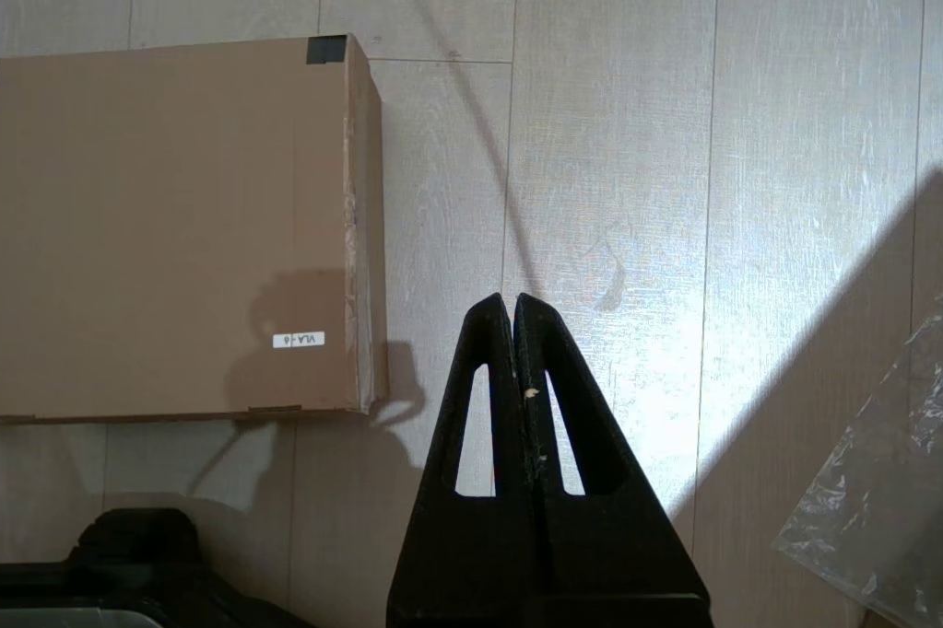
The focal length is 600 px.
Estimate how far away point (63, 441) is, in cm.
62.3
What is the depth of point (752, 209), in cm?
58.3
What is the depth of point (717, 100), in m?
0.59
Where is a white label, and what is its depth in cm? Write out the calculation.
Pixel: (300, 339)
Opposite edges: (271, 342), (325, 338)
Size in pixels = √((325 − 271)² + (342 − 338)²) = 54 px
Actual size ≈ 4.3 cm
Distance from the camera = focal length × actual size / size in pixels = 600 × 4.3 / 54 = 47.8 cm
